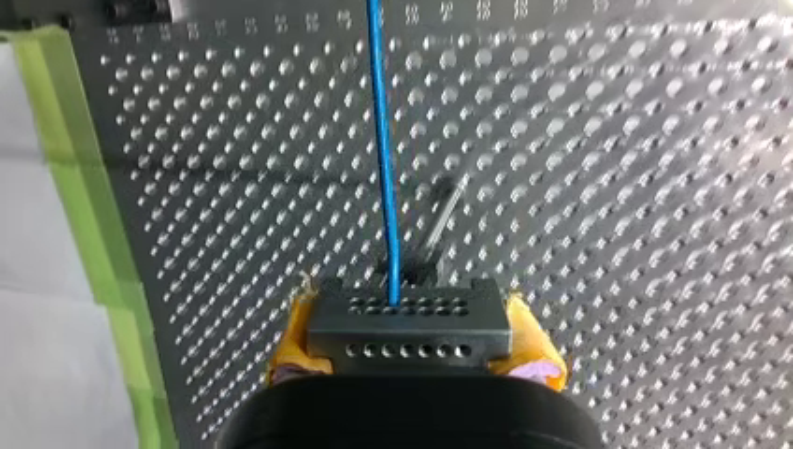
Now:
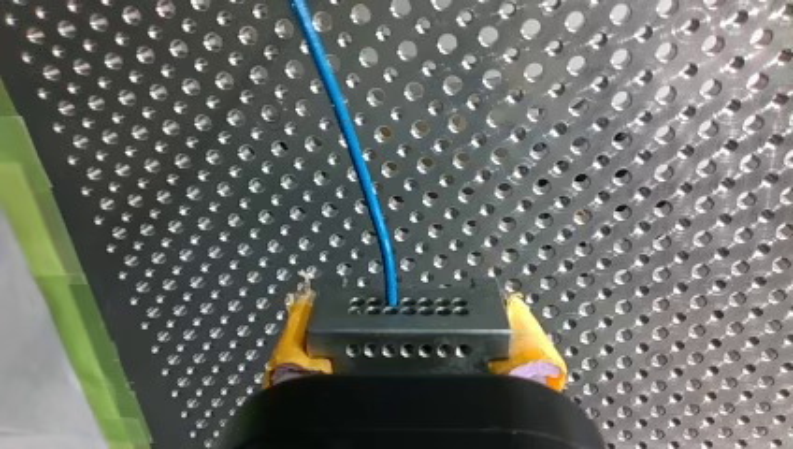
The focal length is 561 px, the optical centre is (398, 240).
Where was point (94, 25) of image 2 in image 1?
[210, 242]
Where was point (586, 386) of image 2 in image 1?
out of view
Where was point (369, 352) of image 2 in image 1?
moved
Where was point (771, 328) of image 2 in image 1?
out of view
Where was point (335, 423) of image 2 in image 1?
on the gripper
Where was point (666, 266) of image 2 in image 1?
out of view
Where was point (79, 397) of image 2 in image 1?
out of view
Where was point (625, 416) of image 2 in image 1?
out of view
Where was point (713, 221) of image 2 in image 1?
out of view
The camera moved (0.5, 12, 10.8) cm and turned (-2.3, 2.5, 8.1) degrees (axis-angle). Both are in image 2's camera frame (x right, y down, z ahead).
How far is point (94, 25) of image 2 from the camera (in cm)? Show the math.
Same point in image 1: (210, 242)
Lens distortion: small
Corrected for the turn = (210, 242) rotated by (2.3, -2.5, -8.1) degrees = (183, 248)
Shift in y = 248 − 25 = 223 px
Pixels from centre = 248 − 240 = 8 px
Depth = (focal length × move down − pixels from centre × move ahead) / shift = (561 × 12 − 8 × 10.8) / 223 = (6732 − 86.4) / 223 = 6645.6 / 223 = 29.8 cm
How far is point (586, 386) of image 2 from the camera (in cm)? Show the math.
Same point in image 1: out of view, so can't triangulate
Estimated depth ≈ 35.9 cm
